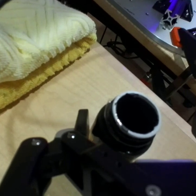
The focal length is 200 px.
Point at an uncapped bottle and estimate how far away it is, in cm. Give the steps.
Location: (121, 134)
Endpoints: (105, 105), (153, 139)
Size in pixels = sqrt((153 - 105)^2 + (139 - 105)^2) = 59 px
Real size: about 4.1 cm
Depth = focal length * real size / size in pixels = 200 * 4.1 / 59 = 13.9 cm
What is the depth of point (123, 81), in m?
0.264
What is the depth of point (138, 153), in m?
0.146
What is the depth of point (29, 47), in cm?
18.3
